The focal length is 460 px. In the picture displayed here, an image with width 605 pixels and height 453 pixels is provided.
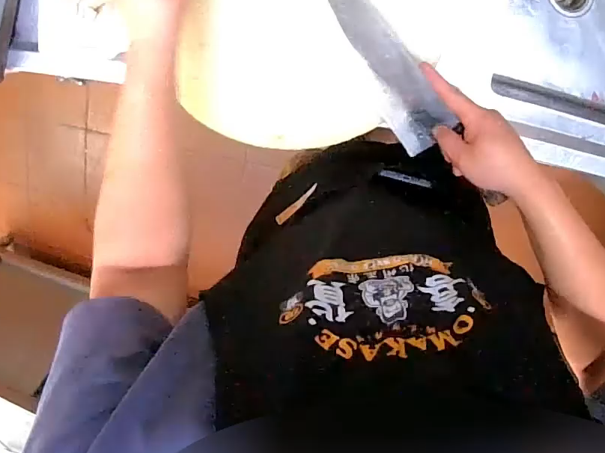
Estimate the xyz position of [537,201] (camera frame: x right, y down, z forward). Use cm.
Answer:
(23.1, -2.0, 41.1)

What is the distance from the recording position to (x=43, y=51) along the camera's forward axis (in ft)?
1.90

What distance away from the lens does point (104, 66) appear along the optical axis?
1.818ft

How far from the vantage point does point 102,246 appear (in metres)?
0.39

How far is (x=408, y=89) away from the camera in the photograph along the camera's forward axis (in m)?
0.49

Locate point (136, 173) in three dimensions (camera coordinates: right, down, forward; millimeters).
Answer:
(-148, -44, 387)

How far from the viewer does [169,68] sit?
1.331 feet

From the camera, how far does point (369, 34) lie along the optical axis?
468 mm

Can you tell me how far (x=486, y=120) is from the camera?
0.43 meters

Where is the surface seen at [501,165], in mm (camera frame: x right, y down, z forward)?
(197, -58, 423)

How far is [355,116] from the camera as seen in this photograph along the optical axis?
52.9 centimetres

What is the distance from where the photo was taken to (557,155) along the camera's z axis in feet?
1.86
